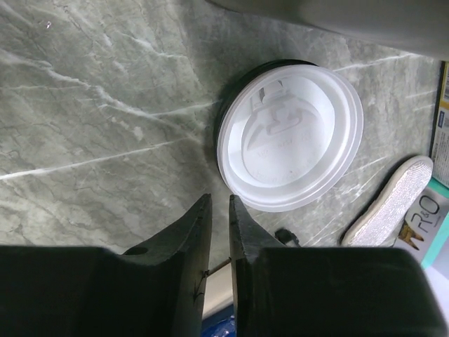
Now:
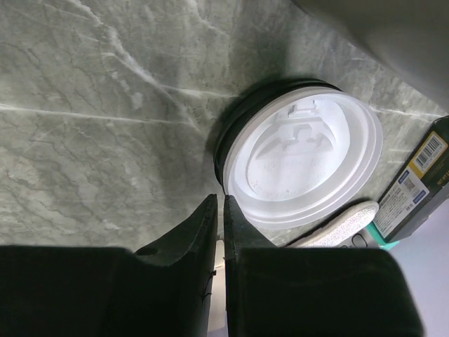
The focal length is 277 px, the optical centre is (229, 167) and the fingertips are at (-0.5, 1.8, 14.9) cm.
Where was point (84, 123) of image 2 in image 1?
[107, 164]
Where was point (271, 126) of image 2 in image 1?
[251, 116]
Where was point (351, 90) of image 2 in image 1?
[325, 56]
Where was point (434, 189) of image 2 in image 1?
out of view
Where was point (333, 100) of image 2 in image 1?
[296, 74]
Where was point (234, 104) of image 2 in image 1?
[217, 108]
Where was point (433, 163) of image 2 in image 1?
out of view
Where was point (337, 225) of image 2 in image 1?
[389, 192]
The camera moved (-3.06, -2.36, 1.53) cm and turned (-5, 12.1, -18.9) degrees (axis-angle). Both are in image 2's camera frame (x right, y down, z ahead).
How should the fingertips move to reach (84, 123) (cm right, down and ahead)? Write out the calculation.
Same point in image 1: (107, 164)
Lens distortion: small
Without the rotation = (107, 164) rotated by (5, -12.1, 18.9) degrees = (41, 83)
Shift in x = 41 - 84 = -43 px
Pixels from centre = 41 - 229 = -188 px
Depth = (focal length * move right - pixels from centre * move ahead) / shift = (277 * (-3.06) - (-188) * 1.53) / (-43) = (-847.62 - (-287.64)) / (-43) = -559.98 / (-43) = 13.0 cm
Right of the camera = (x - centre x) * depth / focal length = (84 - 229) * 13.0 / 277 = -6.8 cm
Down from the camera = (y - centre y) * depth / focal length = (123 - 167) * 13.0 / 277 = -2.1 cm
Offset = (right, down, depth) - fingertips = (-6.8, -2.1, 13.0) - (-0.5, 1.8, 14.9) = (-6.3, -3.9, -1.9) cm
Would closing now pinch that exact spot? no
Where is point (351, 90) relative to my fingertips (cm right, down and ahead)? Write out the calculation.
Same point in image 1: (325, 56)
Lens distortion: small
Without the rotation = (325, 56) rotated by (5, -12.1, 18.9) degrees = (299, 62)
Shift in x = 299 - 351 = -52 px
Pixels from centre = 299 - 229 = 70 px
Depth = (focal length * move right - pixels from centre * move ahead) / shift = (277 * (-3.06) - 70 * 1.53) / (-52) = (-847.62 - 107.1) / (-52) = -954.72 / (-52) = 18.4 cm
Right of the camera = (x - centre x) * depth / focal length = (351 - 229) * 18.4 / 277 = 8.1 cm
Down from the camera = (y - centre y) * depth / focal length = (90 - 167) * 18.4 / 277 = -5.1 cm
Offset = (right, down, depth) - fingertips = (8.1, -5.1, 18.4) - (-0.5, 1.8, 14.9) = (8.6, -6.9, 3.5) cm
Would closing now pinch that exact spot? no
